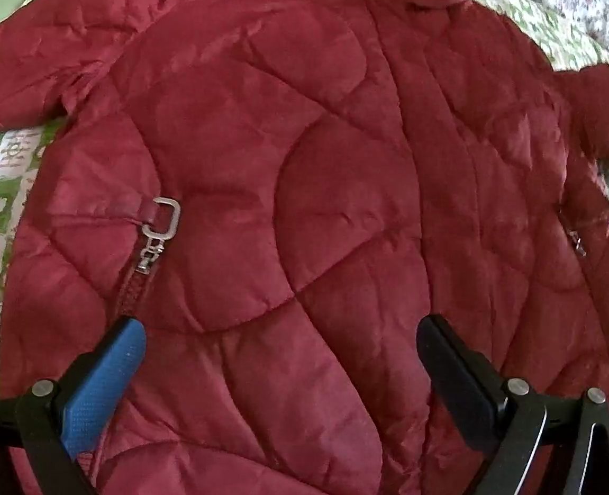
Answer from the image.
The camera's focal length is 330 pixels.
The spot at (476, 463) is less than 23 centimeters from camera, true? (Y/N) Y
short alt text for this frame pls Robot gripper over a red quilted jacket
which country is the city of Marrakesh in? Marrakesh is in Morocco.
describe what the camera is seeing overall A quilted jacket is laid out flat on a green and white patterned fabric, with its sleeves spread to the sides. It has zipped pockets with metal pulls, and the gripper's two fingers are visible at the bottom of the frame.
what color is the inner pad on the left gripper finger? The pad on the left finger is blue.
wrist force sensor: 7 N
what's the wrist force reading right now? The wrist force sensor reads 7 N.
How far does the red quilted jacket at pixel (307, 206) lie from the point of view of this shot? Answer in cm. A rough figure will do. 15 centimeters
